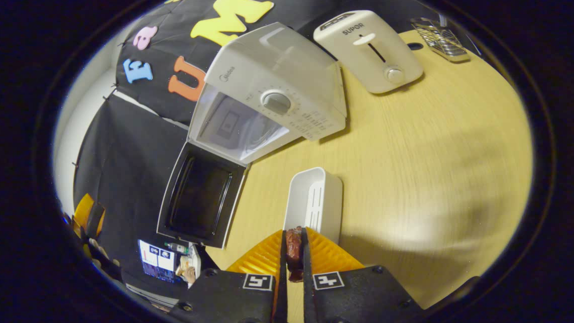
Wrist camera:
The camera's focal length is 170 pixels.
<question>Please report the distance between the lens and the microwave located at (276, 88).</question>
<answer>188 millimetres</answer>
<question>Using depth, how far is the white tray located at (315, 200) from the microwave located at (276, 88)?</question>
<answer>189 millimetres</answer>
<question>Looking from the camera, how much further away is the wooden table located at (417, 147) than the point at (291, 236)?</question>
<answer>34 millimetres</answer>
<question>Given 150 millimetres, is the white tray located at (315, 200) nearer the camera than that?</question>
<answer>Nope</answer>
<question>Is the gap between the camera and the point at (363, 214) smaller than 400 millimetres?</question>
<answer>Yep</answer>
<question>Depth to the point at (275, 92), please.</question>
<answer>192 millimetres</answer>
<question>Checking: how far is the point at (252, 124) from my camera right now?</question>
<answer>561 millimetres</answer>
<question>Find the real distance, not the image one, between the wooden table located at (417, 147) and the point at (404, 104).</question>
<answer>90 millimetres</answer>
